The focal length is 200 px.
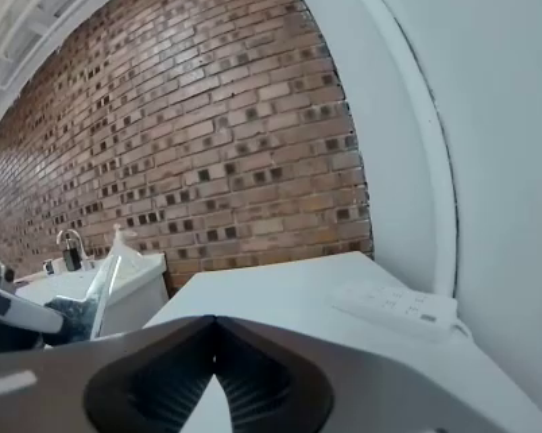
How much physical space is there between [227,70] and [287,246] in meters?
0.71

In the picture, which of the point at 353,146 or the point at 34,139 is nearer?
the point at 353,146

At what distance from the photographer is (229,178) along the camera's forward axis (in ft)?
2.43

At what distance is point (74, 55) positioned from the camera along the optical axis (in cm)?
71.3

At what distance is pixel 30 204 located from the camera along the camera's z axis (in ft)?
2.90

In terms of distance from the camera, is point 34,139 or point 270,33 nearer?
point 270,33

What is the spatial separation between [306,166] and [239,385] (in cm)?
69.8

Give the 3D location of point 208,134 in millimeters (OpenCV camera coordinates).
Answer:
(-229, -319, 727)

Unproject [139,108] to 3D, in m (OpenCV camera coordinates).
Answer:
(-0.567, -0.500, 0.731)

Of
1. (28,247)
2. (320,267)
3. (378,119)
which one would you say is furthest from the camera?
(28,247)

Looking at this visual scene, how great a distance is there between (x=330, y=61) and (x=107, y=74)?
107.5 centimetres

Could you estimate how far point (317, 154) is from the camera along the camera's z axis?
0.71 metres

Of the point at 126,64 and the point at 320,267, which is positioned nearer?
the point at 320,267

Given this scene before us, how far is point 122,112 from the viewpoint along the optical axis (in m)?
0.74

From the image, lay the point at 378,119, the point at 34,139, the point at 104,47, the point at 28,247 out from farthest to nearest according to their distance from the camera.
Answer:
the point at 28,247
the point at 34,139
the point at 104,47
the point at 378,119

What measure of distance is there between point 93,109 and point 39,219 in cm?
95.9

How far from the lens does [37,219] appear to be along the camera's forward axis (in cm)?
89.0

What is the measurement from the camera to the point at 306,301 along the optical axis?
0.46 m

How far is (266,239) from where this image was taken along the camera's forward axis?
76.0 centimetres

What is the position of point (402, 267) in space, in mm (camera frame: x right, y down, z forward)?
(356, 133, 524)

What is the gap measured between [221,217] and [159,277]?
0.39 meters

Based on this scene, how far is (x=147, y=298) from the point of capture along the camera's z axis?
68.4 centimetres

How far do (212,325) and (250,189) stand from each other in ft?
2.19
